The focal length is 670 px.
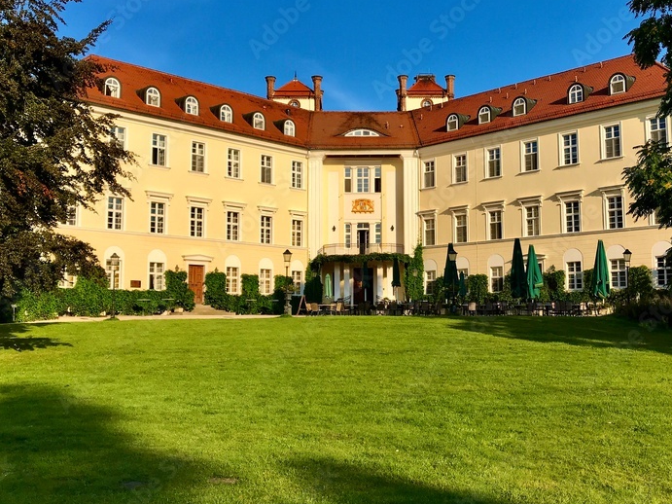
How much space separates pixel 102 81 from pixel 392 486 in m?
35.8

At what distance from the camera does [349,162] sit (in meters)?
45.3

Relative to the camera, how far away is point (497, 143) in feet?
134

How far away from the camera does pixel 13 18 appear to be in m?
13.8

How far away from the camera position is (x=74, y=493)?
5.41m

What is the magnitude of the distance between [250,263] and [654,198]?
29561 mm

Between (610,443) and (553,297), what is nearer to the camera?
(610,443)

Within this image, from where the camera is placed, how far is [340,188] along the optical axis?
45155 mm

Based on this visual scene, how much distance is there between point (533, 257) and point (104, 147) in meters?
19.1

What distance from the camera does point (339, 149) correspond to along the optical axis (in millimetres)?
44819

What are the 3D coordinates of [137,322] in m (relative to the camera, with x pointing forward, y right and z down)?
(23.45, -6.85, 2.43)

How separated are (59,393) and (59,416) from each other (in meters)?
1.86

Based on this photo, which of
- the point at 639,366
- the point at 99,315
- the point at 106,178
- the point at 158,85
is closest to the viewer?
the point at 639,366

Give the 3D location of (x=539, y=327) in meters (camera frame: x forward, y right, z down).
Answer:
(19.45, 5.97, 2.21)

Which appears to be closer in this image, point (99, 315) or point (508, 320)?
point (508, 320)

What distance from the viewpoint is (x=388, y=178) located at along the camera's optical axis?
45015mm

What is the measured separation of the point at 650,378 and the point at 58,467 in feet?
28.0

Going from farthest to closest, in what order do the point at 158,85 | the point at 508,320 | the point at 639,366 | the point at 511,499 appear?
the point at 158,85
the point at 508,320
the point at 639,366
the point at 511,499

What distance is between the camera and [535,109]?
39632 millimetres

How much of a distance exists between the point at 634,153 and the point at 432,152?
13362 millimetres

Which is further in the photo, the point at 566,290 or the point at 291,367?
the point at 566,290

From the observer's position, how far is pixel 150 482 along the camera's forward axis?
18.6 ft

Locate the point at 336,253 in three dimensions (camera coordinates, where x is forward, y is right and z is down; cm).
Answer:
(4370, 8, 8)
